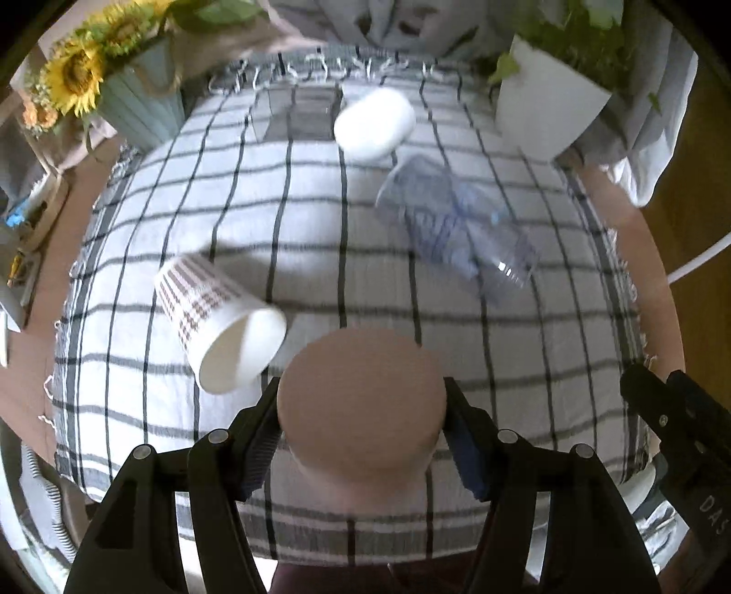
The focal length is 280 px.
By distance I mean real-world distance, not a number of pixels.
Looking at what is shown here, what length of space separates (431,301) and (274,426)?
162mm

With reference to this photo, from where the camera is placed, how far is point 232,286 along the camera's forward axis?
0.544 feet

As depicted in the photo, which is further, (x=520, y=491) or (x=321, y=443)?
(x=321, y=443)

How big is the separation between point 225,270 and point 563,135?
0.422 metres

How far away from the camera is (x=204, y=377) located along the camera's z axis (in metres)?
0.140

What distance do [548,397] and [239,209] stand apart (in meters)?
0.330

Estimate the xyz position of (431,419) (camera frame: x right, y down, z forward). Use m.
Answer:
(0.022, 0.036, 0.085)

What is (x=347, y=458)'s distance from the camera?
0.257ft

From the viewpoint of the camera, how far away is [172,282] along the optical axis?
0.160 meters

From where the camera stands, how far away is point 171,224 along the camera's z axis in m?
0.234

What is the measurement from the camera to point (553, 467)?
0.185 ft

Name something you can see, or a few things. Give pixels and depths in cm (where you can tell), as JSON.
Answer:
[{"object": "tan cup", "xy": [361, 402], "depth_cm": 8.7}, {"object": "clear plastic cup", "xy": [457, 220]}, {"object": "white cup", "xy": [375, 121], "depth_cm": 21.6}]

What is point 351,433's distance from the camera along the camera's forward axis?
0.082 meters

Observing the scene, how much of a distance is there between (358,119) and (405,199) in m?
0.112

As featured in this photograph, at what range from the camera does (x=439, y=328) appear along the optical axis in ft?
0.692

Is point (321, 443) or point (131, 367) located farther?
point (131, 367)

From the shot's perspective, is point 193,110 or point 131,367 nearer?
point 131,367

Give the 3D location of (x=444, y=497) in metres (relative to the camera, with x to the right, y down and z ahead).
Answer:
(0.062, 0.140, 0.169)
